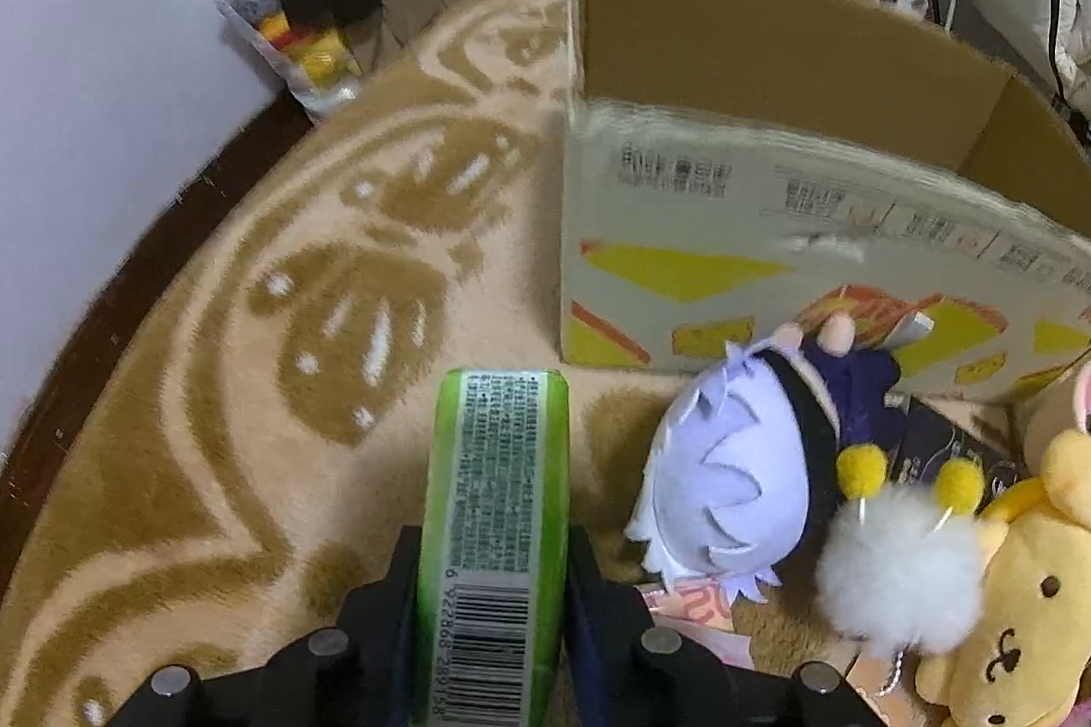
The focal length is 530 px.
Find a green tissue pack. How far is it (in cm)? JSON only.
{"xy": [496, 524], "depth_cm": 9.7}
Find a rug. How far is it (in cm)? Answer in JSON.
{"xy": [174, 532], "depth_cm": 18.6}
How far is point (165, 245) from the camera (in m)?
0.898
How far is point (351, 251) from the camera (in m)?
0.244
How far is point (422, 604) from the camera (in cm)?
9.2
